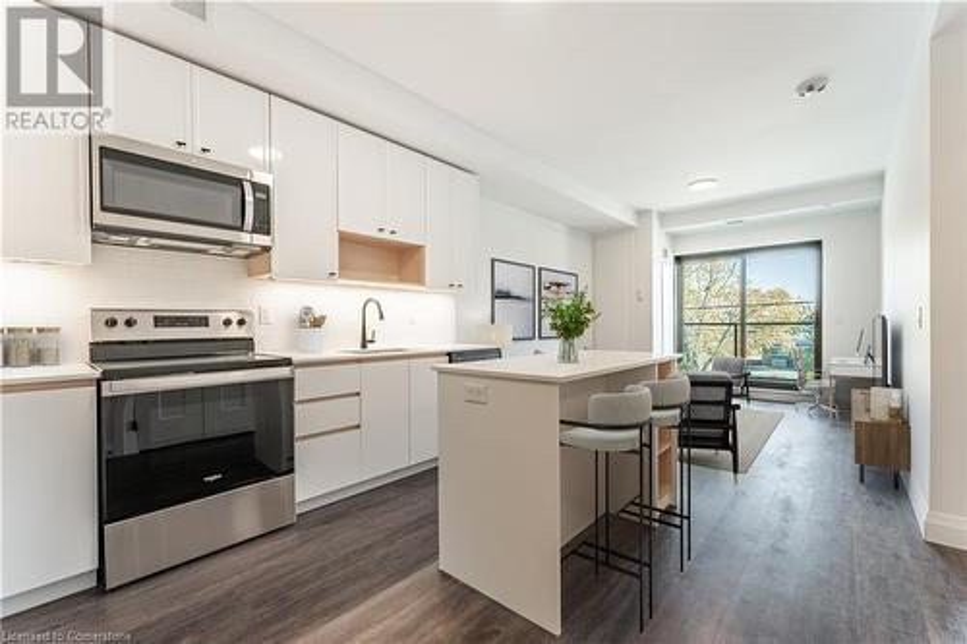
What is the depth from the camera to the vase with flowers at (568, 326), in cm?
236.7
